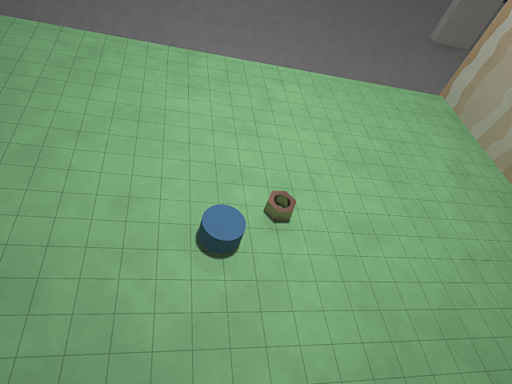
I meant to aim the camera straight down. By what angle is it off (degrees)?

45

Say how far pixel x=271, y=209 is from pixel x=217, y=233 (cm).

10.1

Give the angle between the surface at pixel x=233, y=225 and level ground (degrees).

0

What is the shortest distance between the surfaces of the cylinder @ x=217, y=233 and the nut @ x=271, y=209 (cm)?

5.3

